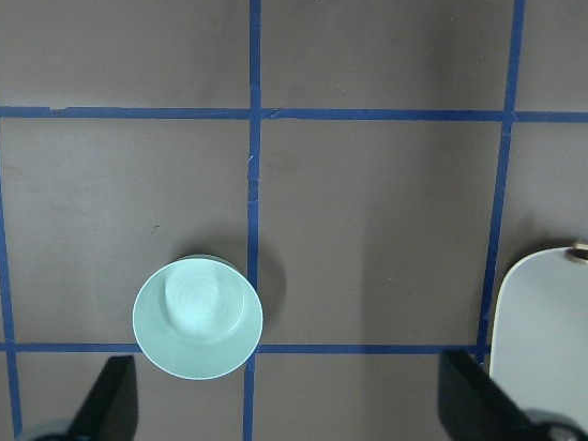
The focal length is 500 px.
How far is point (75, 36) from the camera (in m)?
0.449
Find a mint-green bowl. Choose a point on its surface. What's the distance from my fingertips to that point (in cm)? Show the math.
Where the fingertips would meet: pixel (284, 363), depth ~ 16.0 cm
Mint-green bowl: pixel (196, 309), depth ~ 49.8 cm
Forward = object depth - fingertip depth = 49.8 - 16.0 = 33.8 cm
Right of the fingertips ~ -6.3 cm
Down from the fingertips ~ 6.8 cm
Total distance = sqrt(forward**2 + right**2 + down**2) = sqrt(33.8**2 + (-6.3)**2 + 6.8**2) = 35.0 cm
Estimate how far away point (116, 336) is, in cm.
50.6
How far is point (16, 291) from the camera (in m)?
0.496
